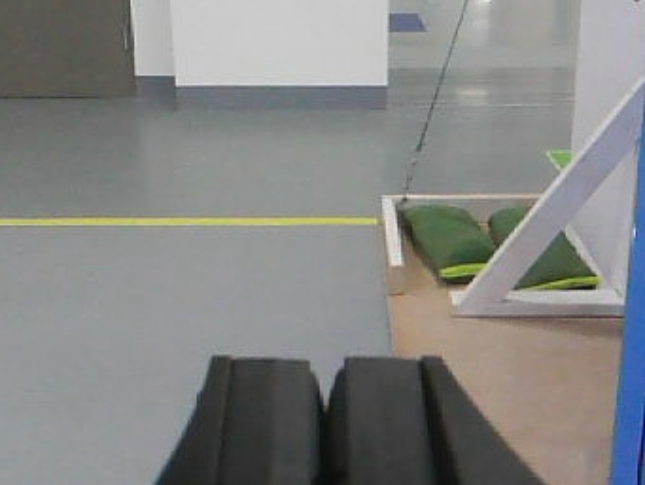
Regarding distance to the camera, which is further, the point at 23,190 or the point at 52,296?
the point at 23,190

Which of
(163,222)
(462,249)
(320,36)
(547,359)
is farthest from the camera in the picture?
(320,36)

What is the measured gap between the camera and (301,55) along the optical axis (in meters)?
4.06

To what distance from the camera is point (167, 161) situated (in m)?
3.42

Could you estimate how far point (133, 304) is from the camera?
7.566ft

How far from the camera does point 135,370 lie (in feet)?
6.58

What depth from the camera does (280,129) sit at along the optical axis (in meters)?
3.81

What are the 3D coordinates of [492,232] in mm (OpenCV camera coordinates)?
(470, -31, 2589)

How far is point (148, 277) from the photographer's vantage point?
2460 mm

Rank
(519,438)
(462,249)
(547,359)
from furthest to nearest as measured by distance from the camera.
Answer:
(462,249) → (547,359) → (519,438)

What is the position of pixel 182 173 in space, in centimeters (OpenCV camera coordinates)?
(-49.4, -24.5, 327.8)

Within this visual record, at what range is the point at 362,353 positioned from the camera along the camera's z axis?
6.767 ft

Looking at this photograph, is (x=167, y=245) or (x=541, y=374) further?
(x=167, y=245)

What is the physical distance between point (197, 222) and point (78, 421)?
1069 millimetres

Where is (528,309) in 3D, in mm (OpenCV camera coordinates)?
(475, 153, 2177)

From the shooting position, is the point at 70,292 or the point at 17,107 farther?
the point at 17,107

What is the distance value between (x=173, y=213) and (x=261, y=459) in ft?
9.38

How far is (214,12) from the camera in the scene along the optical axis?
13.128ft

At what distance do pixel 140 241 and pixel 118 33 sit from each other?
1.90 meters

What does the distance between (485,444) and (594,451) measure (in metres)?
1.69

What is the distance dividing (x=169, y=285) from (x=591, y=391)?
108.0 centimetres

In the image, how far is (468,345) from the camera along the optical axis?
2057 mm
